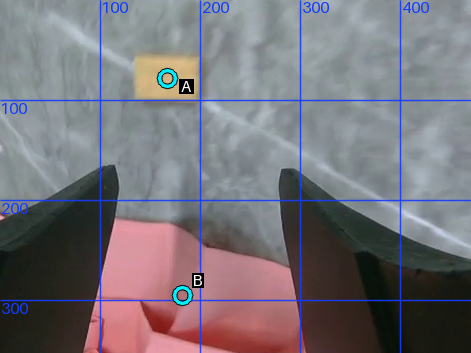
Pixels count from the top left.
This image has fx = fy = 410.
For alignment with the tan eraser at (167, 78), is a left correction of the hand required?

Yes

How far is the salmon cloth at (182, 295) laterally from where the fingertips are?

1.1 centimeters left, approximately.

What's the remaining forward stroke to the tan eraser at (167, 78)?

Approximately 7.0 centimeters.

